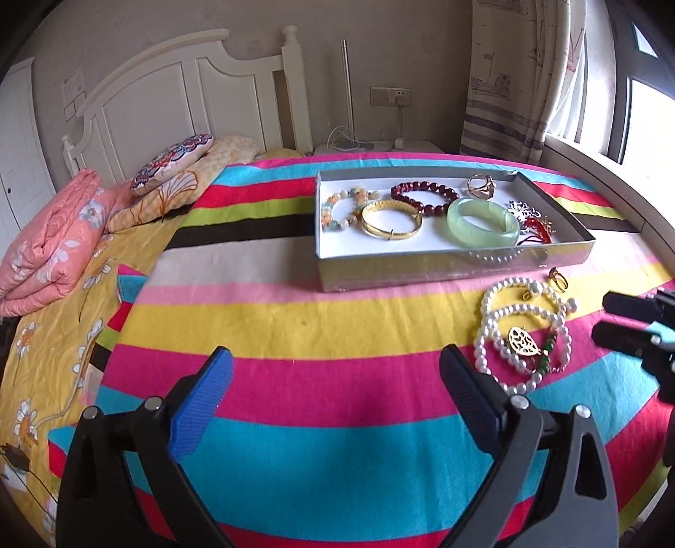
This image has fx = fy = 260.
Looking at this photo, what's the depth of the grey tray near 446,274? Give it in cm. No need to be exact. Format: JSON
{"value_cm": 18}
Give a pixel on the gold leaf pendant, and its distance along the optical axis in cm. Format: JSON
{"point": [522, 341], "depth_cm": 14}
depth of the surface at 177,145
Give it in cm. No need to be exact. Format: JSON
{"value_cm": 76}
